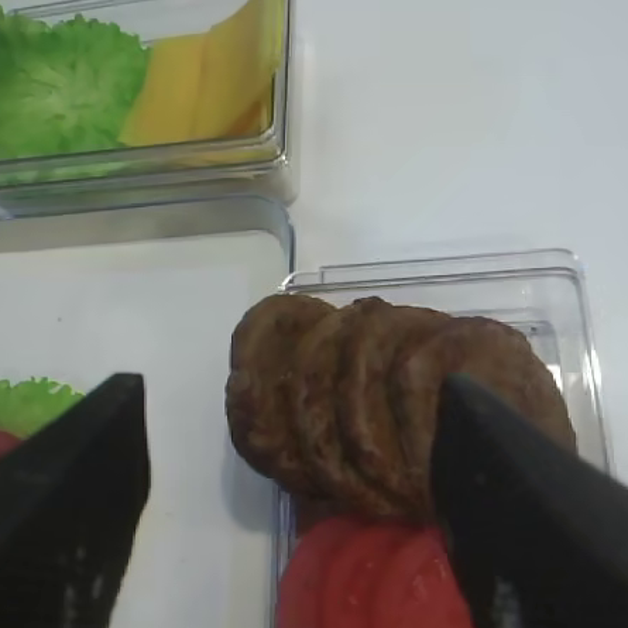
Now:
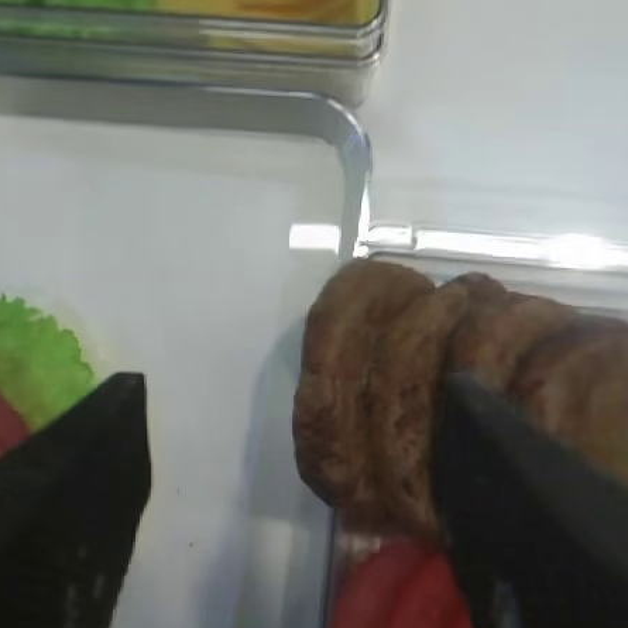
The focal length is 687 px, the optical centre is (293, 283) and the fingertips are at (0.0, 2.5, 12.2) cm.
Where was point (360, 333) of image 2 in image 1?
[273, 341]
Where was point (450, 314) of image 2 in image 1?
[345, 323]
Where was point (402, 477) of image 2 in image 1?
[313, 444]
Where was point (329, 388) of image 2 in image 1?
[247, 377]
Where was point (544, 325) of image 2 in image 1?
[418, 324]
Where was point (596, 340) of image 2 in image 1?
[457, 328]
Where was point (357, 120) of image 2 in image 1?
[283, 210]
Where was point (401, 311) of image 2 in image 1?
[309, 327]
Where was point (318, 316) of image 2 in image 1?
[239, 331]
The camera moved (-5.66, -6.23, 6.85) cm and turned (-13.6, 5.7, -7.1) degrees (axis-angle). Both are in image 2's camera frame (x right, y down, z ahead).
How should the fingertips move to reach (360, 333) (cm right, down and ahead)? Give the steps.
Same point in image 1: (273, 341)
Lens distortion: small
Without the rotation = (273, 341) rotated by (13.6, -5.7, 7.1) degrees = (207, 170)
Shift in y = 170 - 333 = -163 px
Pixels from centre = 170 - 283 = -113 px
Depth = (focal length × move down - pixels from centre × move ahead) / shift = (687 × (-6.23) - (-113) × 6.85) / (-163) = (-4280.01 - (-774.05)) / (-163) = -3505.96 / (-163) = 21.5 cm
Right of the camera = (x - centre x) × depth / focal length = (360 - 293) × 21.5 / 687 = 2.1 cm
Down from the camera = (y - centre y) × depth / focal length = (333 - 283) × 21.5 / 687 = 1.6 cm
From the fingertips = (right, down, depth) - fingertips = (2.1, 1.6, 21.5) - (0.0, 2.5, 12.2) = (2.1, -0.9, 9.3) cm
Is that point where the fingertips would close? no
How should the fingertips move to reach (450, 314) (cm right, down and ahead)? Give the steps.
Same point in image 1: (345, 323)
Lens distortion: small
Without the rotation = (345, 323) rotated by (13.6, -5.7, 7.1) degrees = (281, 161)
Shift in x = 281 - 450 = -169 px
Pixels from centre = 281 - 293 = -12 px
Depth = (focal length × move right - pixels from centre × move ahead) / shift = (687 × (-5.66) - (-12) × 6.85) / (-169) = (-3888.42 - (-82.2)) / (-169) = -3806.22 / (-169) = 22.5 cm
Right of the camera = (x - centre x) × depth / focal length = (450 - 293) × 22.5 / 687 = 5.1 cm
Down from the camera = (y - centre y) × depth / focal length = (314 - 283) × 22.5 / 687 = 1.0 cm
From the fingertips = (right, down, depth) - fingertips = (5.1, 1.0, 22.5) - (0.0, 2.5, 12.2) = (5.1, -1.5, 10.3) cm
Is that point where the fingertips would close? no
